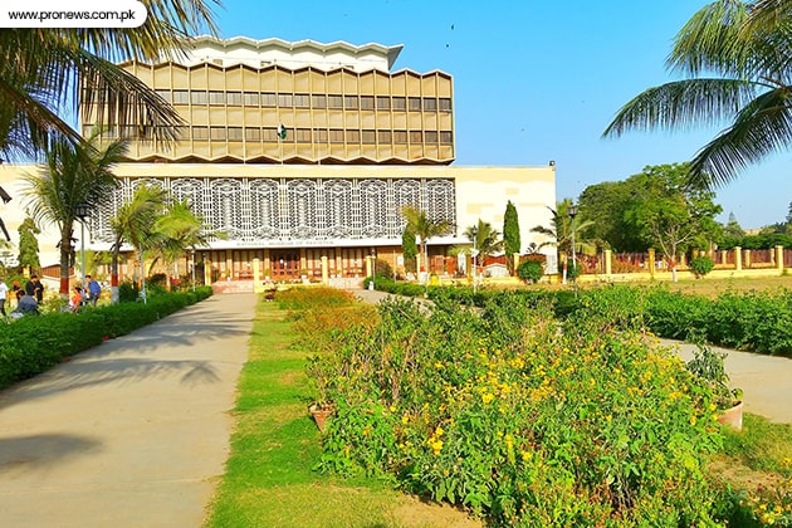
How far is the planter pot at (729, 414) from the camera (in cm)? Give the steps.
Opposite edges: (738, 402), (738, 430)
True size ≈ 22.5 cm
Size in pixels = 430 - 402 = 28 px
Focal length ≈ 720 px
Distance from the camera = focal length · true size / size in pixels = 720 · 22.5 / 28 = 578.6 cm
